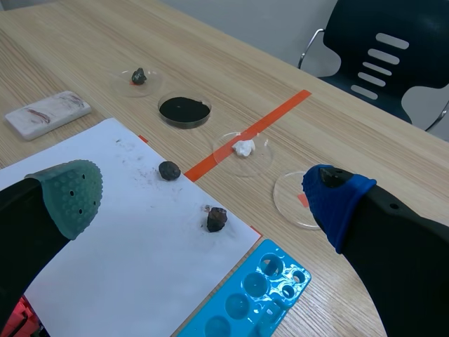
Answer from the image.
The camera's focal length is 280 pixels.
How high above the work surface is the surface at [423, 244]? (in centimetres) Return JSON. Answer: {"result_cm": 24.1}
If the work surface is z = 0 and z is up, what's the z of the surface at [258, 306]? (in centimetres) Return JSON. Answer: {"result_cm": 7.4}
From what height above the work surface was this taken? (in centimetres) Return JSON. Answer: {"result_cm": 29.7}
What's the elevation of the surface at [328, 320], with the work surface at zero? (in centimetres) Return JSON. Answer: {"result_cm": 0.0}
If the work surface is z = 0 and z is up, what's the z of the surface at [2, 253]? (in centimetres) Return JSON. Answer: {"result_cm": 22.1}
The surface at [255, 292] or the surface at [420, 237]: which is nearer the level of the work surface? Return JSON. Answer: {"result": "surface at [255, 292]"}
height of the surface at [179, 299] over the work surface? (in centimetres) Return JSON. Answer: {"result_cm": 0.0}
